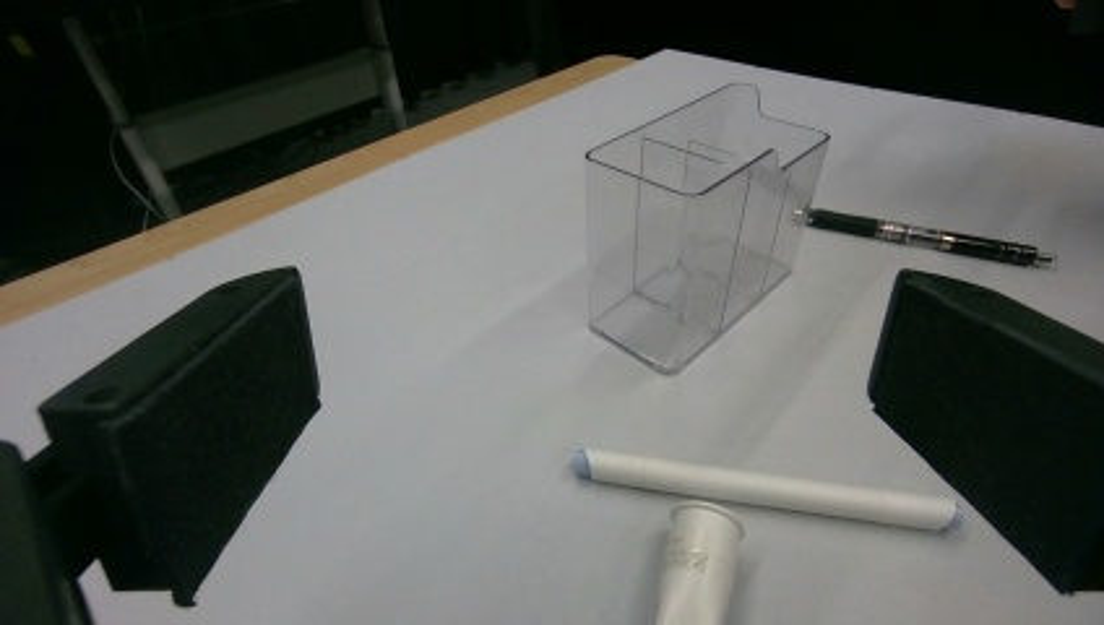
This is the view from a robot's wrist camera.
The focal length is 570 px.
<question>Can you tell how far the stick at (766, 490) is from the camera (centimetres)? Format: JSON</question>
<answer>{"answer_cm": 22.5}</answer>
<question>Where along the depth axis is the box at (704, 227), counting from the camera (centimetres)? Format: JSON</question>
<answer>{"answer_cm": 23.6}</answer>
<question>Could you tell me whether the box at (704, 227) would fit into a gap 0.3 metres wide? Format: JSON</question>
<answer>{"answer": true}</answer>
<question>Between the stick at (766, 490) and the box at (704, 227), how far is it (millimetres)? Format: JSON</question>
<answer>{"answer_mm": 110}</answer>
